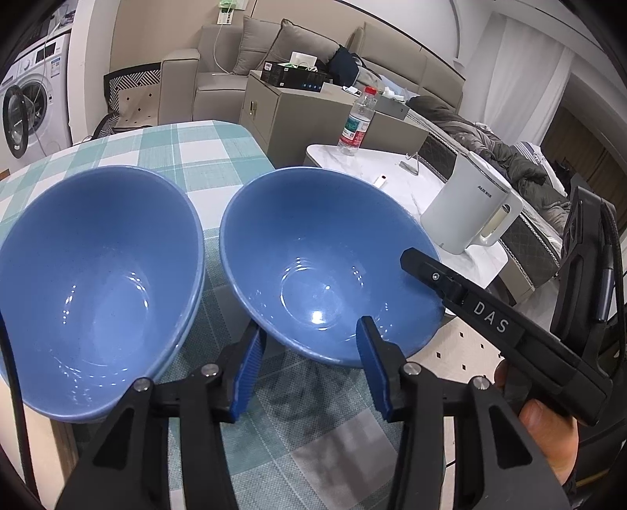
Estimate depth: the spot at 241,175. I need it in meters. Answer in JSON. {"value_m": 0.317}
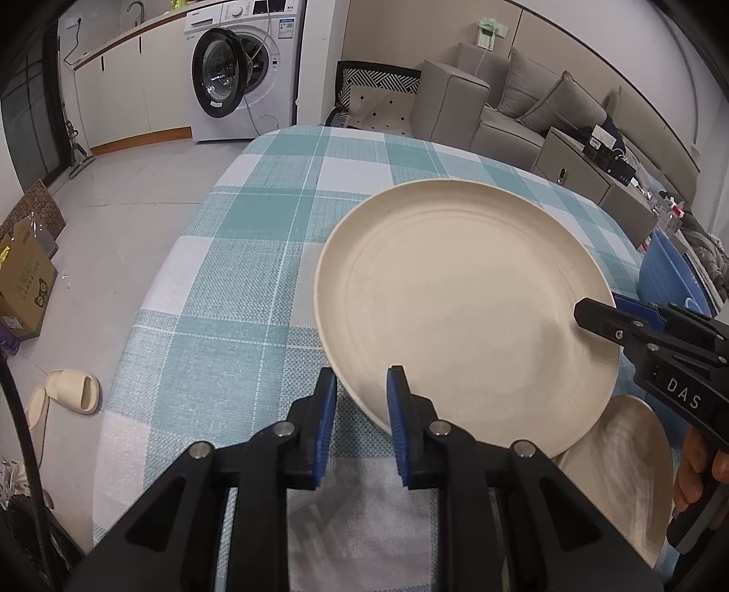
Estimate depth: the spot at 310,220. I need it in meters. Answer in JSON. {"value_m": 0.218}
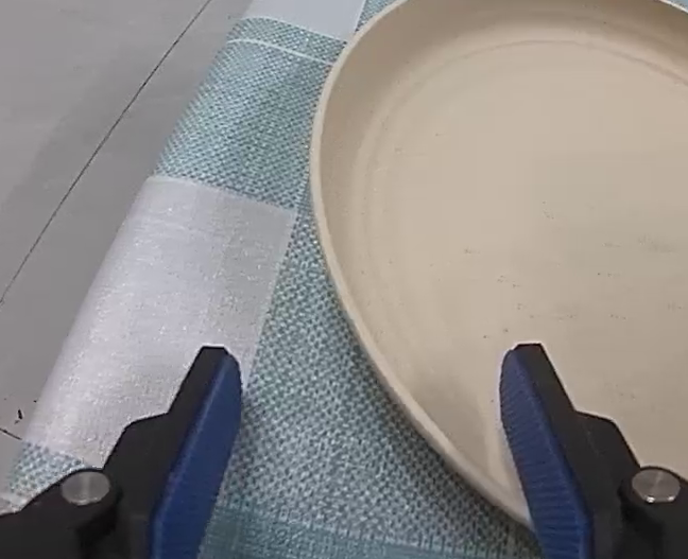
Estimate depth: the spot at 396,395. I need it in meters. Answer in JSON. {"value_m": 0.113}
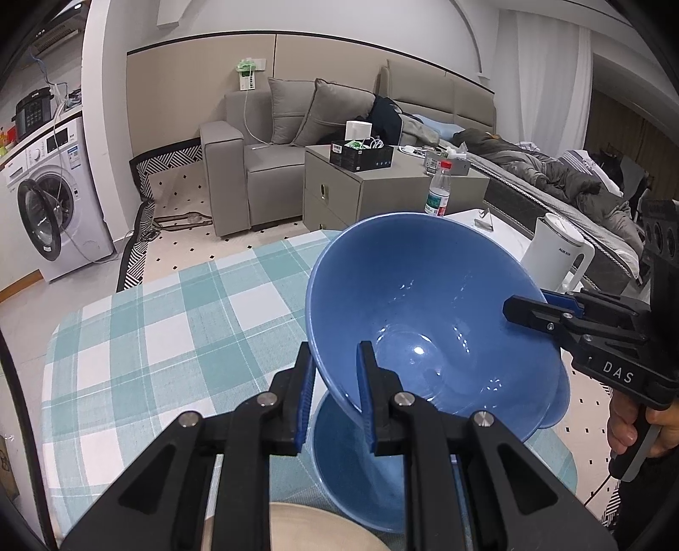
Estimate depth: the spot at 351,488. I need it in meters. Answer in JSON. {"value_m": 0.167}
